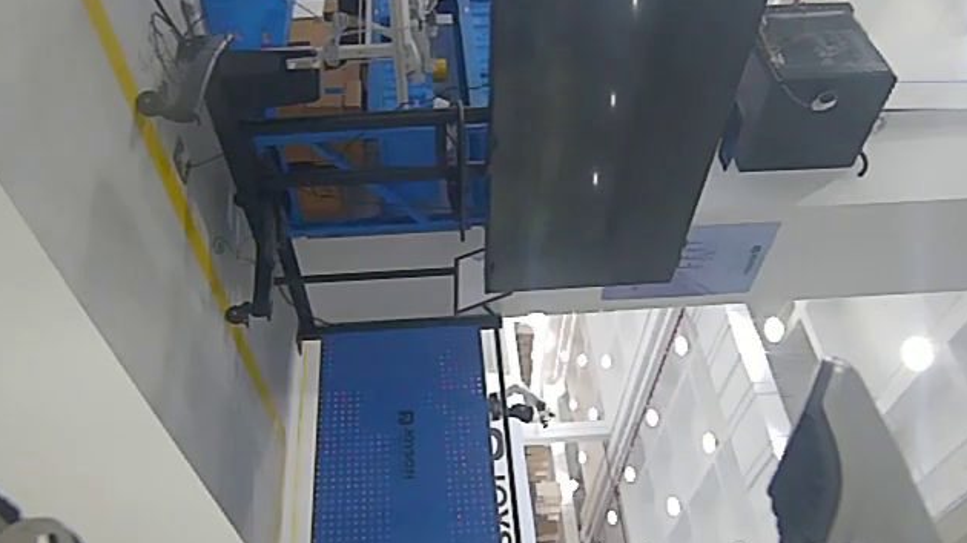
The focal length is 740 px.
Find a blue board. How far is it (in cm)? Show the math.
Location: (407, 516)
Endpoints: (315, 468), (489, 453)
Span in pixels = sqrt((489 - 315)^2 + (468 - 453)^2) = 175 px
Physical span: about 85.5 cm
Depth = focal length * physical span / span in pixels = 740 * 85.5 / 175 = 361.5 cm
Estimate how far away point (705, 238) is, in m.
3.498
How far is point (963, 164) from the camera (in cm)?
350.5
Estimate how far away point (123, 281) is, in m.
1.943
